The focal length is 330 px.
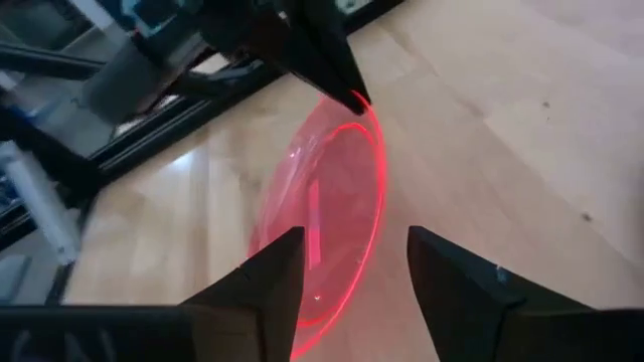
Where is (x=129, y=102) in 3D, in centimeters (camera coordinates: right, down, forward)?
(-7.8, -3.3, 13.1)

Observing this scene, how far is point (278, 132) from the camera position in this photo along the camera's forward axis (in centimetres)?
31.9

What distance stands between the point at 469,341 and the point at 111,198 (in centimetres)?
44.6

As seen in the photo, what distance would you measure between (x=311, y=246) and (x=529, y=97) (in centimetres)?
17.7

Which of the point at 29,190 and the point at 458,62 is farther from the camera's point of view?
the point at 29,190

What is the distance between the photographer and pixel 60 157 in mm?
397

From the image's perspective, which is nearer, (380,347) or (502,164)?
(380,347)

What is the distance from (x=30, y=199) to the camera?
36.0cm

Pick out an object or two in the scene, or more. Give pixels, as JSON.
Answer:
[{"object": "pink plate", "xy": [332, 221]}]

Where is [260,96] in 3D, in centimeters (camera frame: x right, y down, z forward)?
(-7.2, -10.1, 37.7)

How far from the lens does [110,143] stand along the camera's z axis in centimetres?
44.3

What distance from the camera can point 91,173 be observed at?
0.422 metres

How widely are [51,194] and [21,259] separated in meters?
0.123

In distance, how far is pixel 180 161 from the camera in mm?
374

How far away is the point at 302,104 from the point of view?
1.078ft

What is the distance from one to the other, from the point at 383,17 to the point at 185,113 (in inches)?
10.05

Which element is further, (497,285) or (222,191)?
(222,191)

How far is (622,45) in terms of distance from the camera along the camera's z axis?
20.6 cm
